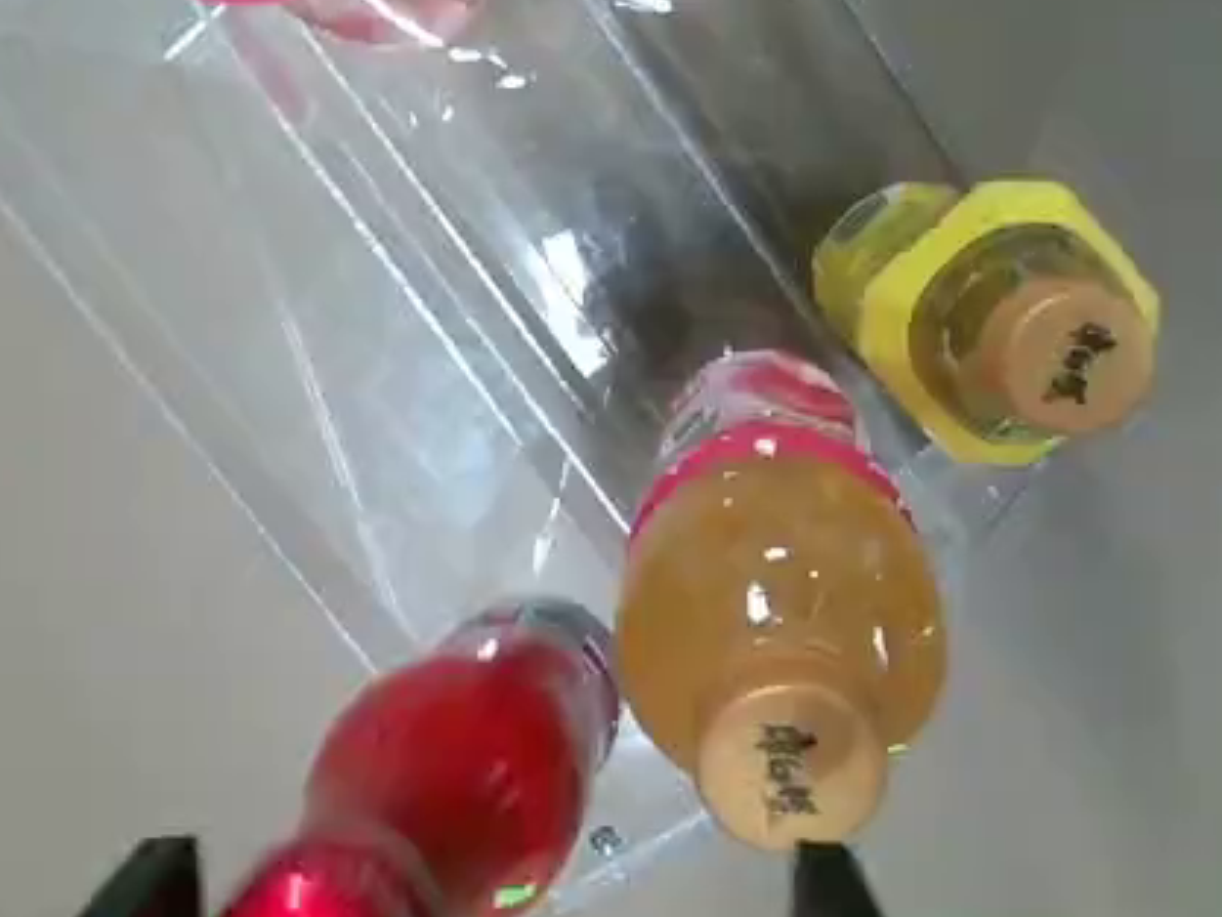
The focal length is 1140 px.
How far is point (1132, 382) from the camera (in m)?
0.22
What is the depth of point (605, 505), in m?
0.47
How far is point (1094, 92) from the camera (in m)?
0.40
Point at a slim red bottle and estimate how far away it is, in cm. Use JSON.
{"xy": [452, 771], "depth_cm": 17.3}
